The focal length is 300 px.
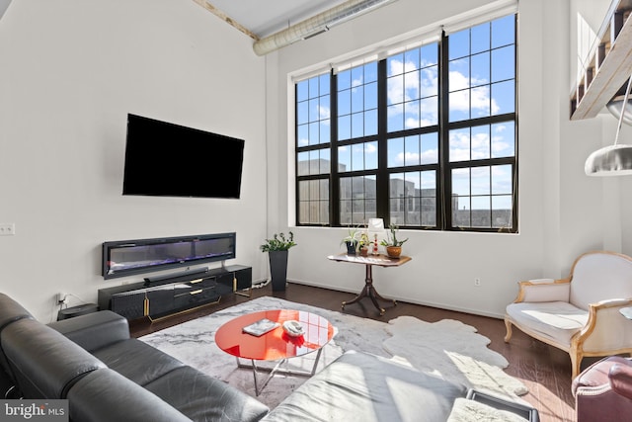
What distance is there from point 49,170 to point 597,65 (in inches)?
186

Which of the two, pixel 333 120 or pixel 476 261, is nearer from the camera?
pixel 476 261

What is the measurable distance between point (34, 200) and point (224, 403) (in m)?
2.98

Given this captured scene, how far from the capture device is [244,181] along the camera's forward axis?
16.9ft

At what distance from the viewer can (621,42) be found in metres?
1.63

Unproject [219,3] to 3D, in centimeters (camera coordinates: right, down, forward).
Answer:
(-145, -311, 452)

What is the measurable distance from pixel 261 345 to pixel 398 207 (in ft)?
10.2

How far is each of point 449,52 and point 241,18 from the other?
326cm

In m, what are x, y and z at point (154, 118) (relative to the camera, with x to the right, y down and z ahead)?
(-2.10, -1.21, 3.91)

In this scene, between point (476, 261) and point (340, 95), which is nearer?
point (476, 261)

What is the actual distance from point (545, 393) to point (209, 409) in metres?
2.29

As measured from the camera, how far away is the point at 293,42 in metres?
4.83

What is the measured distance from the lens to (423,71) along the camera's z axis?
430 cm

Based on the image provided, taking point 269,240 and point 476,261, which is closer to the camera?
point 476,261

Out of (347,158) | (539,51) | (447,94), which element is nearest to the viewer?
(539,51)

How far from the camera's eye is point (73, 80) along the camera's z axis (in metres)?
3.21

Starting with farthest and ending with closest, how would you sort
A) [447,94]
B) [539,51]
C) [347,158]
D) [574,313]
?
1. [347,158]
2. [447,94]
3. [539,51]
4. [574,313]

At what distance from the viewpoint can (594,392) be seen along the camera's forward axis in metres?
1.53

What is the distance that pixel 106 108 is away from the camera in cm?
346

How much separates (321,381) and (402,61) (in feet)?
14.5

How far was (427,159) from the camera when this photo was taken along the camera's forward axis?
4.28 meters

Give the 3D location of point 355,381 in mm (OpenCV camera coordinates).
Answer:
(210, 896, 1577)

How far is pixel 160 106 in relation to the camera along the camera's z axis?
396cm
